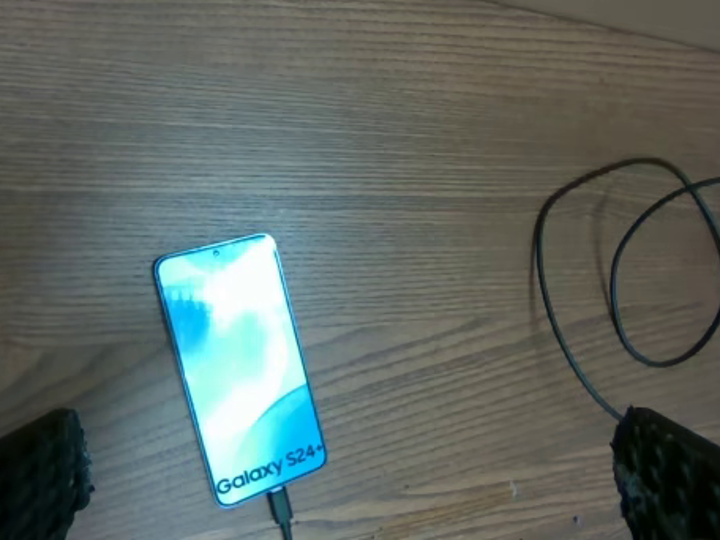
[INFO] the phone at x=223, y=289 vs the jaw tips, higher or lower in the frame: Higher.
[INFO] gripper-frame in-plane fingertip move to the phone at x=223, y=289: Left by 6.8 cm and down by 8.5 cm.
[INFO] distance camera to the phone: 31.5 cm.
